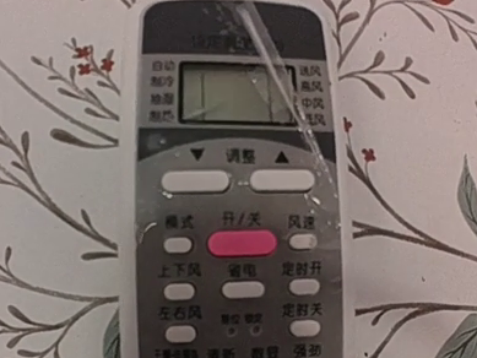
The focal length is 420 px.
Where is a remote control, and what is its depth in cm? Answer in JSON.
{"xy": [237, 354], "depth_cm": 8.6}
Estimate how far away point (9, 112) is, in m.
0.10
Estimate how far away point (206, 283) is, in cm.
8.7
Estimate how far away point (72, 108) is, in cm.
10.6
